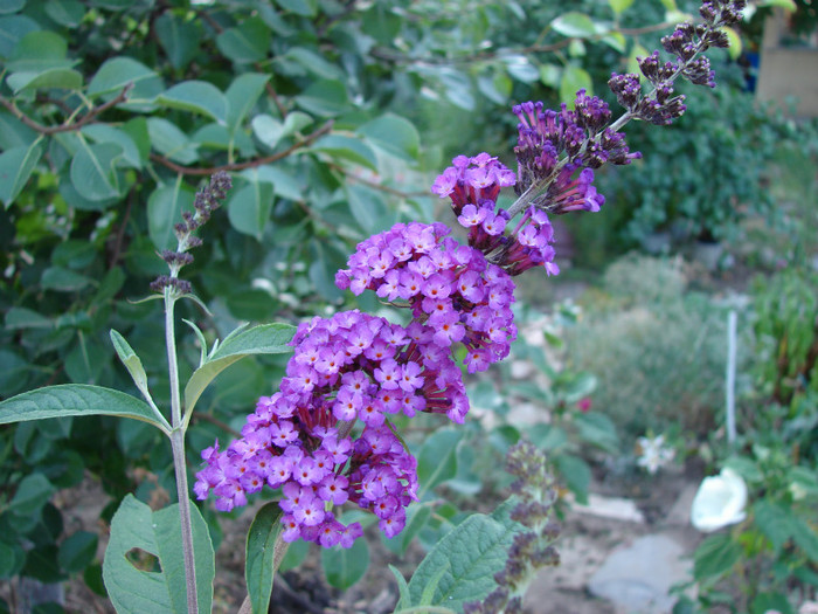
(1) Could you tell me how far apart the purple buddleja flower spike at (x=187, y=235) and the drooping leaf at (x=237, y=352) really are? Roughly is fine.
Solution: 5 cm
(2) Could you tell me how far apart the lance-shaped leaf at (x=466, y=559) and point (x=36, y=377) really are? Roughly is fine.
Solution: 31 cm
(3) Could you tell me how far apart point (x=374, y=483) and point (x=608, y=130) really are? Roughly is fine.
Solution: 15 cm
